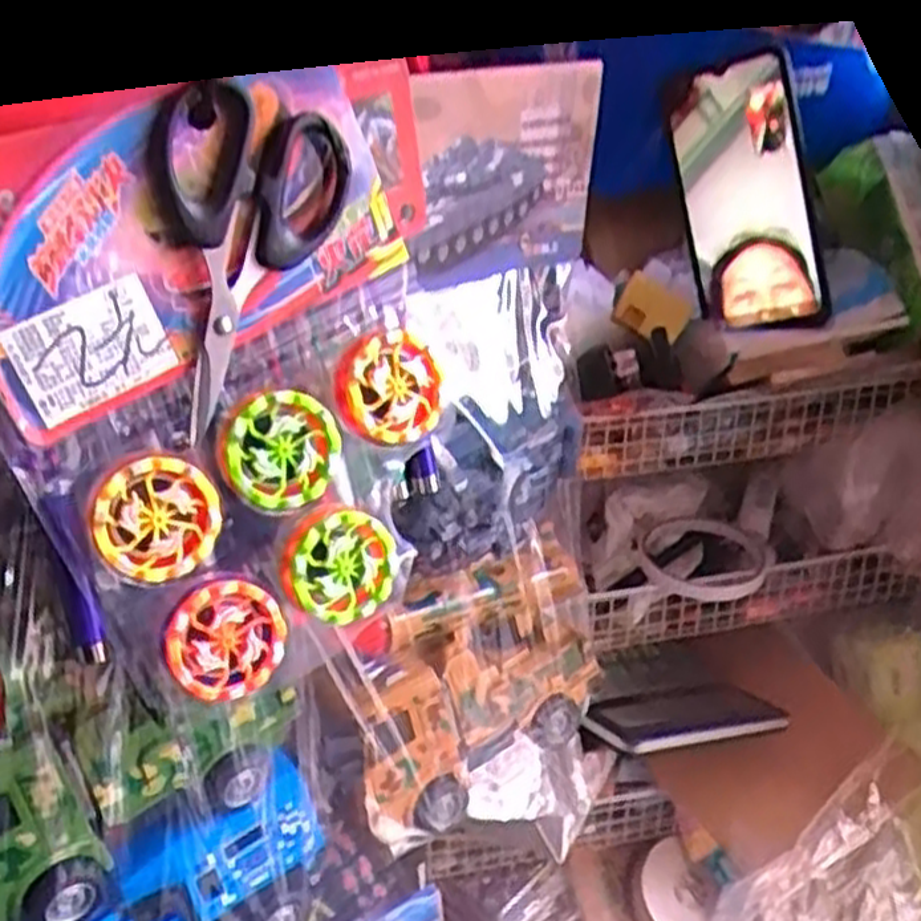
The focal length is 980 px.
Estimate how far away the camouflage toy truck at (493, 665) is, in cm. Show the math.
Edge pixels: (535, 529), (533, 820)
True span across the view ≈ 14.9 cm
Apparent span = √((535 - 533)² + (820 - 529)²) = 291 px
Distance from the camera = focal length × true span / apparent span = 980 × 14.9 / 291 = 50.2 cm
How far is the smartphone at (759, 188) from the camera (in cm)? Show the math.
Edge pixels: (724, 63), (770, 327)
True span across the view ≈ 16.3 cm
Apparent span = √((770 - 724)² + (327 - 63)²) = 268 px
Distance from the camera = focal length × true span / apparent span = 980 × 16.3 / 268 = 59.6 cm
